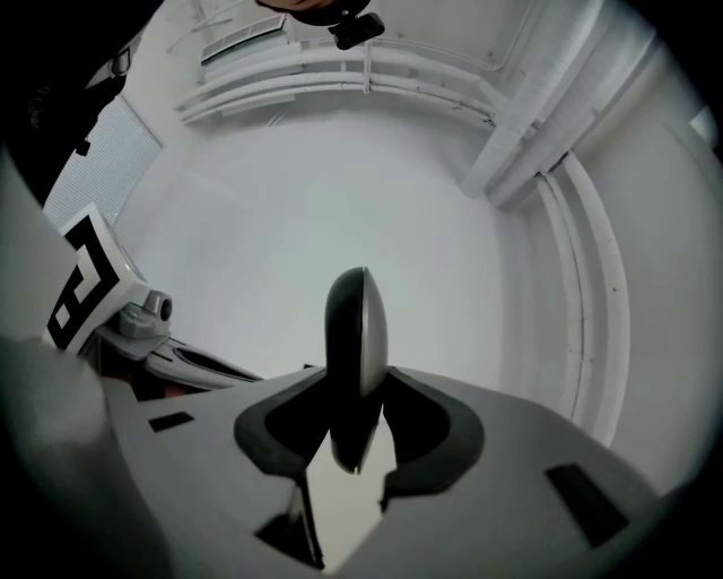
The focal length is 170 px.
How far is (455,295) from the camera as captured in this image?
72.7cm

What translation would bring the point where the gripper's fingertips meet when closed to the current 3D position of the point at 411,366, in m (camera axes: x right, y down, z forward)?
(0.210, 0.284, 0.544)

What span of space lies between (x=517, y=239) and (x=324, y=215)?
3.779 ft

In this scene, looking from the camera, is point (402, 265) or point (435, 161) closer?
point (402, 265)

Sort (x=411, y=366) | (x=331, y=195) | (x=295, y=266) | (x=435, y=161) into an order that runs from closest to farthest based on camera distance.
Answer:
(x=411, y=366) → (x=295, y=266) → (x=331, y=195) → (x=435, y=161)

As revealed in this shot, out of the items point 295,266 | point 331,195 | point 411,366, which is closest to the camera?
point 411,366

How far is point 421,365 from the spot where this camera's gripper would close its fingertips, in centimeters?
66.5

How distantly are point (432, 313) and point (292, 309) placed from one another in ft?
1.995

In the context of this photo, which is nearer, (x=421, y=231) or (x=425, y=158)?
(x=421, y=231)

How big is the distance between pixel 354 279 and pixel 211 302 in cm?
97.6

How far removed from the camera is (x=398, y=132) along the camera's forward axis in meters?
1.017

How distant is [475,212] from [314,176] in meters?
0.964

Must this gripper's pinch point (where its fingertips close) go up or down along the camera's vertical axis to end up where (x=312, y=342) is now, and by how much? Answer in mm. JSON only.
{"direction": "down", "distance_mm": 181}

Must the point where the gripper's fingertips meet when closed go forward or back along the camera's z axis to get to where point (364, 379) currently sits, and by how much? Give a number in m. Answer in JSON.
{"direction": "back", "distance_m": 0.028}

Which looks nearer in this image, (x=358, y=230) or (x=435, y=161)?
(x=358, y=230)

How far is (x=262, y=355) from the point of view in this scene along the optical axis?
0.646 m

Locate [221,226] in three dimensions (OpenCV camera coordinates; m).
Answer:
(-0.824, -0.344, 0.802)

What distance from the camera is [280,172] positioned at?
0.898m

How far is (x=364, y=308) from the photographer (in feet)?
0.268

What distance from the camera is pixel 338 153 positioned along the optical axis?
939 millimetres

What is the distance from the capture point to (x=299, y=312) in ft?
2.291

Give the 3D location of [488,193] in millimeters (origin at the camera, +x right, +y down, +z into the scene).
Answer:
(818, -595, 880)

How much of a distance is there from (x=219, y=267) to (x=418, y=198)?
1.135m

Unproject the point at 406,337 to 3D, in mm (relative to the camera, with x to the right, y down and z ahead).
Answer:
(181, 217, 682)

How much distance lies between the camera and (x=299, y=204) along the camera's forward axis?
2.733ft

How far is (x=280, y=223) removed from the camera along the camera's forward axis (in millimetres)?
803

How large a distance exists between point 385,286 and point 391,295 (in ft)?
0.152
